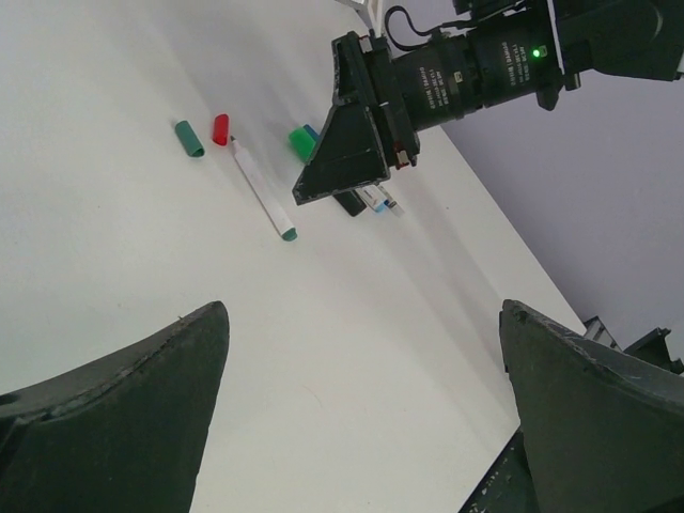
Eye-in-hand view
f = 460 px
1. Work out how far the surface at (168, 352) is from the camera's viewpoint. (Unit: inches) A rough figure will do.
Roughly 4 inches.
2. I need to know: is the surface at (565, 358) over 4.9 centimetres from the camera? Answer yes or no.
Yes.
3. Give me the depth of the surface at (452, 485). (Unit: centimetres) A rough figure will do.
Roughly 35 centimetres.
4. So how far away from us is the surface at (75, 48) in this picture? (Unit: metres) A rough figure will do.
Roughly 0.37 metres.
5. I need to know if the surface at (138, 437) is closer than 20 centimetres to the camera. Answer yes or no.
Yes.
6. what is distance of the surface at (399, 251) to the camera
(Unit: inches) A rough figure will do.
Roughly 19 inches.
